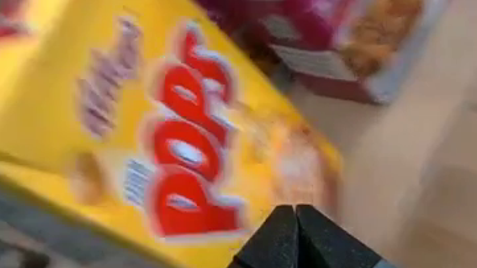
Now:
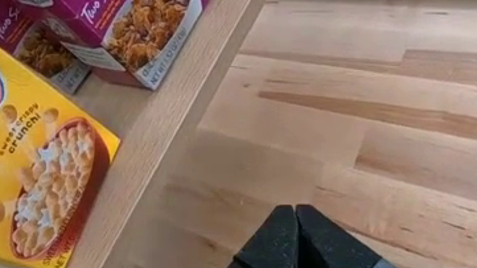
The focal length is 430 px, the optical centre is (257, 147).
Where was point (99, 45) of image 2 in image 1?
[329, 47]
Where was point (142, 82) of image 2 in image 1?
[369, 95]
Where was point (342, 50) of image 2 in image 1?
out of view
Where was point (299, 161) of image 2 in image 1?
out of view
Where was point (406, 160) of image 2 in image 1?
out of view
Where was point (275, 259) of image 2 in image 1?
on the gripper
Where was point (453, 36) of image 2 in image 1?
out of view
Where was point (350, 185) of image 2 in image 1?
out of view
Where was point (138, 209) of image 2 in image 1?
hidden
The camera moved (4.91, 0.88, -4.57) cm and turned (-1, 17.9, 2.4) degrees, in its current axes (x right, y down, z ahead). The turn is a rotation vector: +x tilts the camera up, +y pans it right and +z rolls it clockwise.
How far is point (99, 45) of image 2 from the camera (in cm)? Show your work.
Match in image 1: (329, 47)
Lens distortion: small
Without the rotation = (329, 47) rotated by (1, -17.9, -2.4) degrees = (189, 39)
Disparity in x = 189 - 99 = 90 px
Pixels from centre = 189 - 257 = -68 px
Depth = (focal length * move right - pixels from centre * move ahead) / disparity = (430 * 4.91 - (-68) * (-4.57)) / 90 = (2111.3 - 310.76) / 90 = 1800.54 / 90 = 20.0 cm
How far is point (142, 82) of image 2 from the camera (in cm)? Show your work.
Match in image 1: (369, 95)
Lens distortion: small
Without the rotation = (369, 95) rotated by (1, -17.9, -2.4) degrees = (230, 87)
Disparity in x = 230 - 142 = 88 px
Pixels from centre = 230 - 257 = -27 px
Depth = (focal length * move right - pixels from centre * move ahead) / disparity = (430 * 4.91 - (-27) * (-4.57)) / 88 = (2111.3 - 123.39) / 88 = 1987.91 / 88 = 22.6 cm
